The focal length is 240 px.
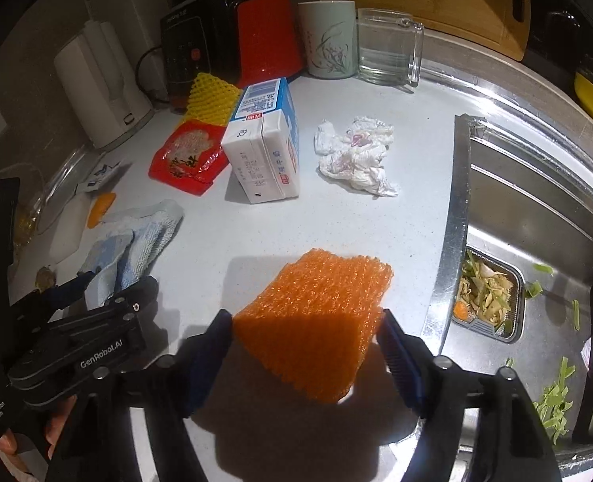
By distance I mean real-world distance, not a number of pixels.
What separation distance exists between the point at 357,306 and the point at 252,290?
0.241 ft

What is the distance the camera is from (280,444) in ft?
0.328

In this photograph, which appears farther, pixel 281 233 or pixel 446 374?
pixel 281 233

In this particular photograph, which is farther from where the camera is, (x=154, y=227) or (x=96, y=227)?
(x=96, y=227)

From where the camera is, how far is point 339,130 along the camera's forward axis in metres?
0.238

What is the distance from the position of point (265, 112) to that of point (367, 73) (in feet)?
0.882

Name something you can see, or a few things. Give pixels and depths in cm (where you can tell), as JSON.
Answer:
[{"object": "glass mug", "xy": [388, 45]}, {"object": "steel sink", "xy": [542, 236]}, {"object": "orange foam fruit net", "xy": [316, 314]}, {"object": "cup", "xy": [329, 37]}, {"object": "crumpled tissue", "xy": [355, 157], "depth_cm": 16.7}]

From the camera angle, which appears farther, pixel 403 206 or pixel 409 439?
pixel 403 206

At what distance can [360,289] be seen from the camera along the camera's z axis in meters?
0.117

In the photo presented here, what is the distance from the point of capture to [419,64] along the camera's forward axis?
9.64 inches

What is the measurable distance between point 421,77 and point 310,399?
0.465m

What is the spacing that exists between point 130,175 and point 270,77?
23.9 cm

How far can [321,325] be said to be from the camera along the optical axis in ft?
0.329

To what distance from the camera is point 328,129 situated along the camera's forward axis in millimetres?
223

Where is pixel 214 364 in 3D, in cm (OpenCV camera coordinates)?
(-3.3, 4.9, 8.5)

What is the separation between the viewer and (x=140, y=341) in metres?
0.098

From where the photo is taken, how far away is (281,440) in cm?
10.1

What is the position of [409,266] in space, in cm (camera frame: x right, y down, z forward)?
(7.4, 1.6, 14.7)
